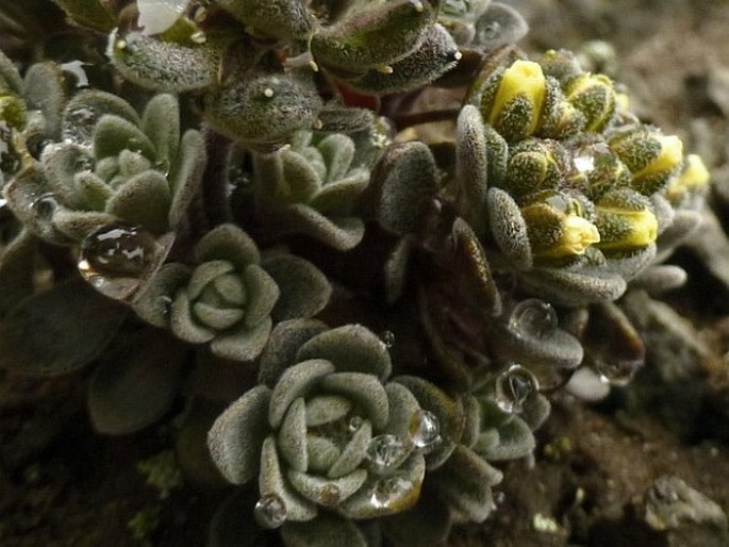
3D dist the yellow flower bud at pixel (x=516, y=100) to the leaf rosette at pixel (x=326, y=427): 0.9 inches
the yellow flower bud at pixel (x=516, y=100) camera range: 3.2 inches
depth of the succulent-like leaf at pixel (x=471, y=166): 3.1 inches
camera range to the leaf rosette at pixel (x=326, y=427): 3.1 inches
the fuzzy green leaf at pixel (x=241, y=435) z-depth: 3.0 inches
